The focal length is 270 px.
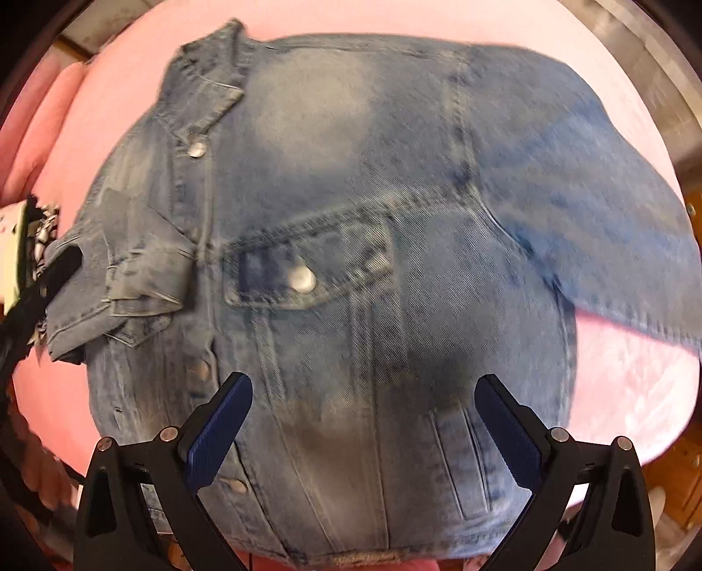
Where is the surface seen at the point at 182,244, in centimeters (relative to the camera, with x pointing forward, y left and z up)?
(20.7, 16.2, 5.4)

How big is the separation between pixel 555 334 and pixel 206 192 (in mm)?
323

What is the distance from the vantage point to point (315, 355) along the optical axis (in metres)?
0.189

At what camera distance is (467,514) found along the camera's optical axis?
16.5 centimetres

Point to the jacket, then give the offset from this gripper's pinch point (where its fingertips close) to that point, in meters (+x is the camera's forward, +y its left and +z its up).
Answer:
[351, 264], offset (0.056, 0.006, 0.063)

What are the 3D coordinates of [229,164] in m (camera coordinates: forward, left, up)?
(0.210, 0.122, 0.131)

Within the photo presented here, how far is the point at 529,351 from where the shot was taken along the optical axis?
164 mm

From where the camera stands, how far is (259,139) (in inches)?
8.02

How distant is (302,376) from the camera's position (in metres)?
0.190

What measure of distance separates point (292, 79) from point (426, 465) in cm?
36.9

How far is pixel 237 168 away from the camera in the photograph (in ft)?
0.683

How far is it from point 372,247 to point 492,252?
85mm

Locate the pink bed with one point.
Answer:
(614, 395)

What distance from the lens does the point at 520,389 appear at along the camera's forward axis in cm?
16.3

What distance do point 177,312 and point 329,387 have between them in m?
0.156

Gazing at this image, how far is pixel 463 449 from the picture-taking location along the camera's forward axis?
0.169 meters
